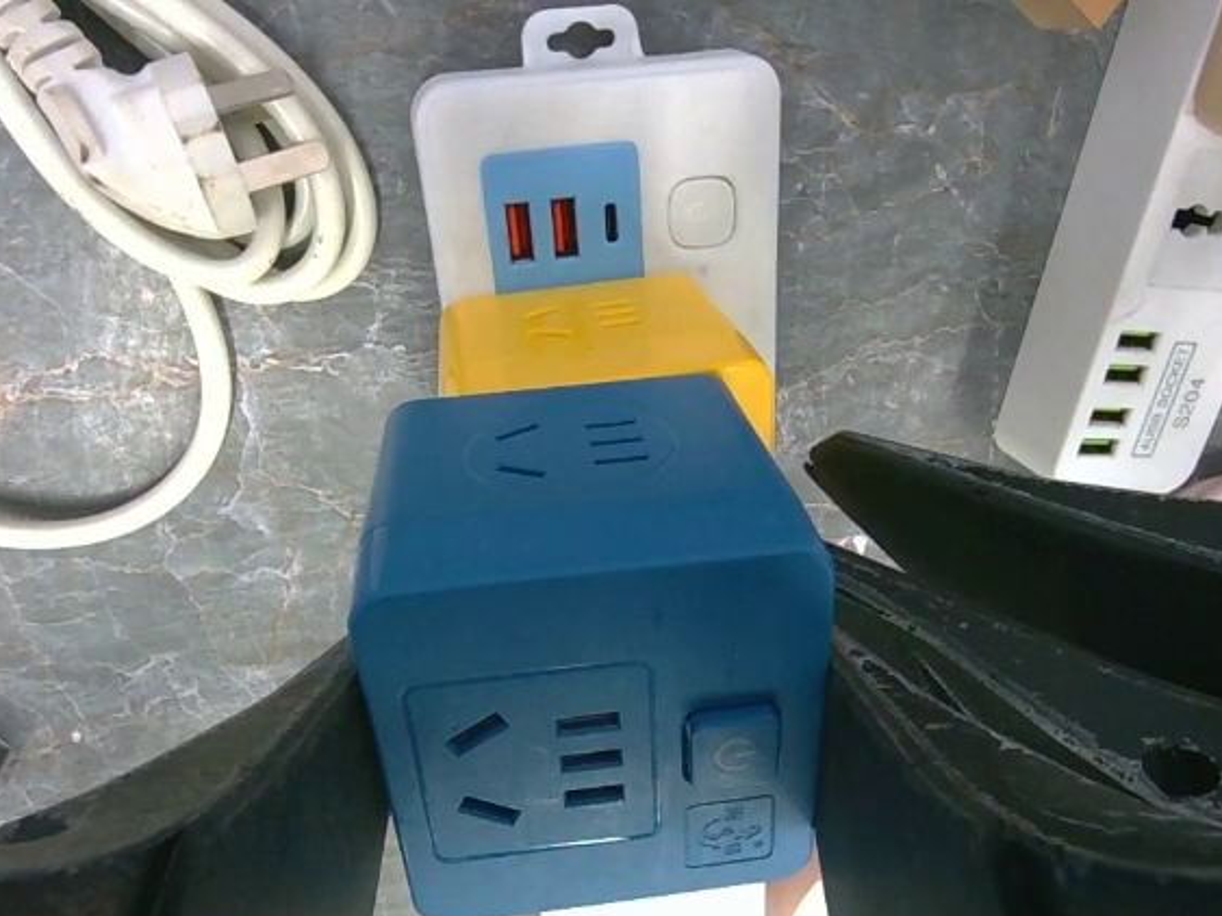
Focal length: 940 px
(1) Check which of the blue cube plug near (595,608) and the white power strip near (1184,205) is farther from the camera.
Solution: The white power strip
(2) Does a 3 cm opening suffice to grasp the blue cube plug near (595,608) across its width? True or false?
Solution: False
